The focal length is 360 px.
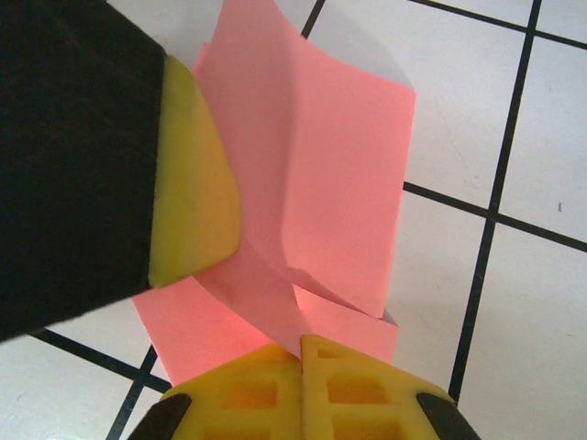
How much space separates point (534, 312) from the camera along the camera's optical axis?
0.423 feet

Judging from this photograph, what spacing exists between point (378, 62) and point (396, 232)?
0.08 meters

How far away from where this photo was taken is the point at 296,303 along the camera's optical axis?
0.13 metres

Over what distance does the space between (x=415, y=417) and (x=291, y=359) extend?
28mm

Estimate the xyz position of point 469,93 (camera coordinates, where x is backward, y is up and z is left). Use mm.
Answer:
(-159, 58, -78)

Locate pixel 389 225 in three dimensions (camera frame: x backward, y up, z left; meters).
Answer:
(-0.139, 0.000, -0.037)

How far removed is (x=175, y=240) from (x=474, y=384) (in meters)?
0.12

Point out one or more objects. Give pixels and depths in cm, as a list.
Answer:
- pink paper [340,165]: 14.6 cm

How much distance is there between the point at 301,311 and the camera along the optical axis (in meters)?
0.13

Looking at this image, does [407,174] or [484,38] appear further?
[484,38]

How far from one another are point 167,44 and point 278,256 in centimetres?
11.4

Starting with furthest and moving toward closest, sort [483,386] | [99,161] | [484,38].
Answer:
[484,38]
[483,386]
[99,161]

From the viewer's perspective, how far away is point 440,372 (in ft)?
0.40

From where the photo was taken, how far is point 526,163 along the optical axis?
148 mm

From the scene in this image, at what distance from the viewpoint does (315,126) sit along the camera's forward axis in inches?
5.98

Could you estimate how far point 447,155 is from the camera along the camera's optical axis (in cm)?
14.9

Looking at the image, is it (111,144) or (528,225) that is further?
(528,225)

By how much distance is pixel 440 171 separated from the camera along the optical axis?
147 millimetres
